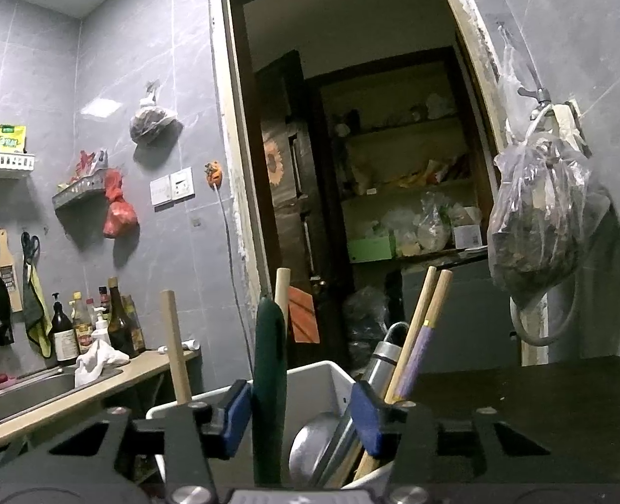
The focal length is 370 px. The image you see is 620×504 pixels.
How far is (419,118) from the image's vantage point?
2.002 metres

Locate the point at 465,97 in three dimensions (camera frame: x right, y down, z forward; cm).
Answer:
(87.0, -89.5, 184.1)

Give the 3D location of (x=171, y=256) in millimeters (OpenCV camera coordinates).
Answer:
(-431, 7, 1105)

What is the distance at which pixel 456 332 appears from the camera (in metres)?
1.162

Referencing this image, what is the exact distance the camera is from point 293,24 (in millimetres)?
1679

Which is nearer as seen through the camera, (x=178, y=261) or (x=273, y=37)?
(x=178, y=261)

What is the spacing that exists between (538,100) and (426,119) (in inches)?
58.61

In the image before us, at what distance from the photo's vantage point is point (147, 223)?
1136 millimetres

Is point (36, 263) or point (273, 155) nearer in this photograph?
point (36, 263)

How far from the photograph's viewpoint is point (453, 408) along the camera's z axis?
462mm

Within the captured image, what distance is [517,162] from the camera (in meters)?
0.545

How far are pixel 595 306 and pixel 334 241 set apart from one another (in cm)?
140.1

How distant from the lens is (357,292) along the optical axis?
1.993 metres

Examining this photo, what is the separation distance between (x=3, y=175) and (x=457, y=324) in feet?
5.432

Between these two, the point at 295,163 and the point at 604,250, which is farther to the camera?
the point at 295,163

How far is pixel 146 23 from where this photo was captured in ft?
3.734

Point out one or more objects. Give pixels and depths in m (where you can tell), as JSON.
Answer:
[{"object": "holder stand wooden handles", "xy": [433, 312]}, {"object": "black table", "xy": [571, 427], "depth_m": 0.326}, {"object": "dark green handle", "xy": [270, 382]}, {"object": "steel ladle", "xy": [321, 439]}]

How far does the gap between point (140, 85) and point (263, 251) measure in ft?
2.550
